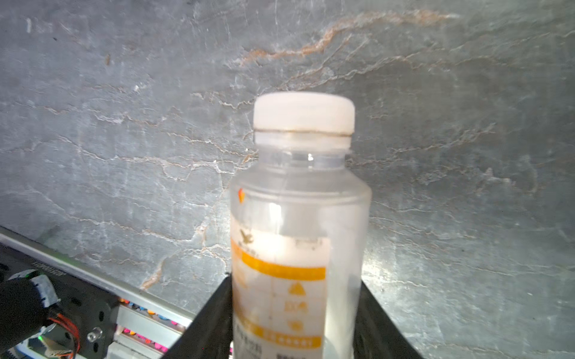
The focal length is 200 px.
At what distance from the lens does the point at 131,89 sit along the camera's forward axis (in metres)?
0.208

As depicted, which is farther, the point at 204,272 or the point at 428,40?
the point at 204,272

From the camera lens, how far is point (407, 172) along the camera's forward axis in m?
0.164

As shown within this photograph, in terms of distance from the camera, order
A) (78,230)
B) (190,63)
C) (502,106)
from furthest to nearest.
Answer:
(78,230)
(190,63)
(502,106)

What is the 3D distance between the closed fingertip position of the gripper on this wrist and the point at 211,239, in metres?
0.130

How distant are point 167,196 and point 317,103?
0.652ft

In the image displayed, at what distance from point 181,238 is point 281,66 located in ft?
0.607

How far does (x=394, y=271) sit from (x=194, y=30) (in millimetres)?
273

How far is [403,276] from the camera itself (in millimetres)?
168

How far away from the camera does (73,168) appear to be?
0.743 ft

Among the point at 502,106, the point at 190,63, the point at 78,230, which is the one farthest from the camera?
the point at 78,230

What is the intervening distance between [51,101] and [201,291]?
0.263 meters

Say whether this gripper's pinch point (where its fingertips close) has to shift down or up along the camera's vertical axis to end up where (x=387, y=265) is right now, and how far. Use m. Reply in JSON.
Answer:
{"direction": "down", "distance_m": 0.023}

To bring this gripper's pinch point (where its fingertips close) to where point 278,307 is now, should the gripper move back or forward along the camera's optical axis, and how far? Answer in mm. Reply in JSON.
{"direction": "back", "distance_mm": 30}

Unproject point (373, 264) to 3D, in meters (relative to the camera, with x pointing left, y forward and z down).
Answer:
(-0.071, 0.172, 0.073)

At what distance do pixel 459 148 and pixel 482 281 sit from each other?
100 millimetres

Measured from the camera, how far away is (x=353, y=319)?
74 millimetres

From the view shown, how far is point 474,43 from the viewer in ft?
0.499

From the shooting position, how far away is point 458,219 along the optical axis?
15.9 centimetres

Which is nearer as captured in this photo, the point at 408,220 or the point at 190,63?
the point at 408,220

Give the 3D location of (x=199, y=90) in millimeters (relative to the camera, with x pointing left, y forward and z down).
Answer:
(88, 194, -74)

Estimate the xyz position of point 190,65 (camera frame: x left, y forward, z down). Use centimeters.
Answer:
(9.8, 19.5, -9.7)

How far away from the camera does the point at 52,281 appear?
22.0cm

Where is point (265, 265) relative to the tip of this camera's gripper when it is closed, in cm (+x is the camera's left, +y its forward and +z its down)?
(0.7, -3.0, -2.2)

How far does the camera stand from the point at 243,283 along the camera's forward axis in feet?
0.236

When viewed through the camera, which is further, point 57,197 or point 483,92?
point 57,197

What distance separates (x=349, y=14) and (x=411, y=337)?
0.258m
